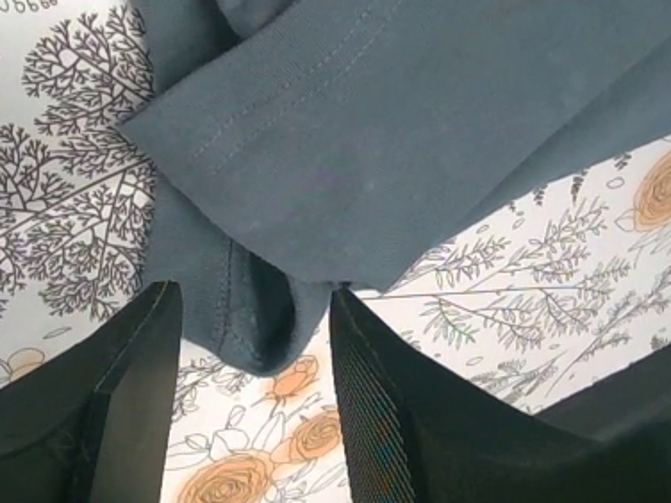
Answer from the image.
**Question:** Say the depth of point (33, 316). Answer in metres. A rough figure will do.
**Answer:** 0.18

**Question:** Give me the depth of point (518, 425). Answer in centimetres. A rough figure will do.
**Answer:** 8

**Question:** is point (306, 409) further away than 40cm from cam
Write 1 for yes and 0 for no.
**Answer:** 0

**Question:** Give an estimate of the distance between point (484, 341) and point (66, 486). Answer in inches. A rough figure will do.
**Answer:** 10

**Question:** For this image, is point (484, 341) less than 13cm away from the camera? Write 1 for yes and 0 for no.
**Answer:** 0

